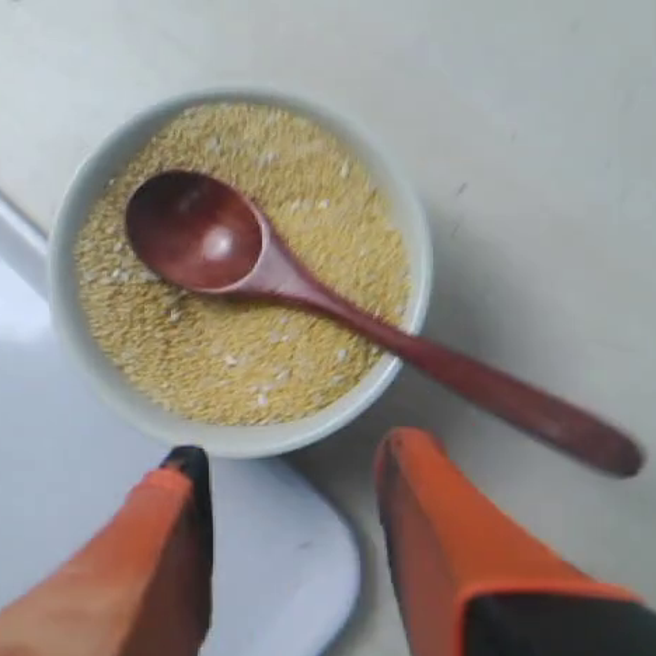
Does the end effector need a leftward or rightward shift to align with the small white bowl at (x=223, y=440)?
Left.

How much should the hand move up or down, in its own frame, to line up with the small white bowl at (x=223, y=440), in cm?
Down 4.1 centimeters.

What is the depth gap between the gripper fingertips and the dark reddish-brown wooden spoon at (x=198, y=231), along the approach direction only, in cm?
12.4 centimeters.

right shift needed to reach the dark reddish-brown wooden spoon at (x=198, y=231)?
No.

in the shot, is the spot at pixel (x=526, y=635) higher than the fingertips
No.

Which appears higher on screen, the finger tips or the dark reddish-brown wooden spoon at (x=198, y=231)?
The dark reddish-brown wooden spoon at (x=198, y=231).

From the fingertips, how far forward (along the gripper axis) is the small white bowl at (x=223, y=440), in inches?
3.5 inches.

